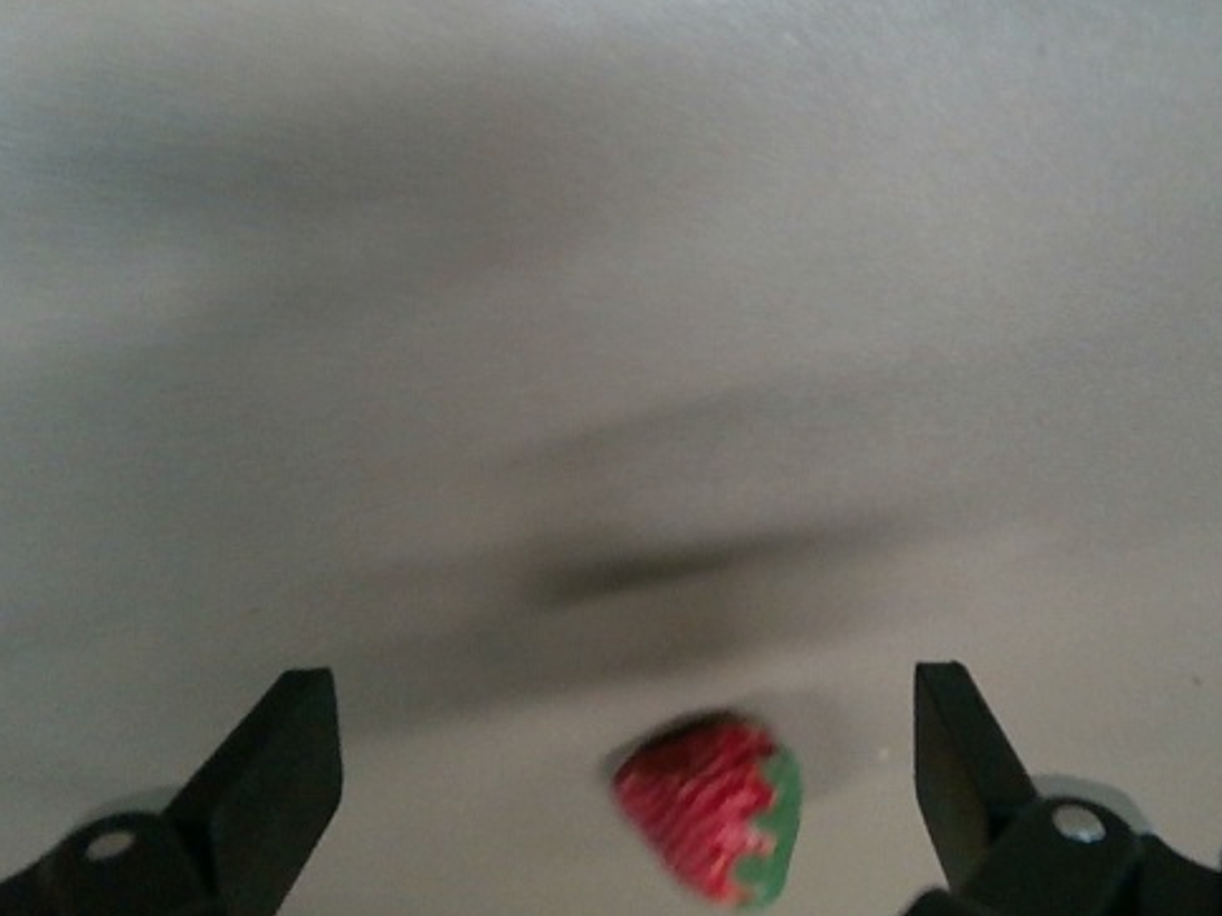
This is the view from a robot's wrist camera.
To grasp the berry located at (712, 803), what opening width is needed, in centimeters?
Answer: 3.2 cm
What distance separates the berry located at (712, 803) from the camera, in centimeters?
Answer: 18.2 cm
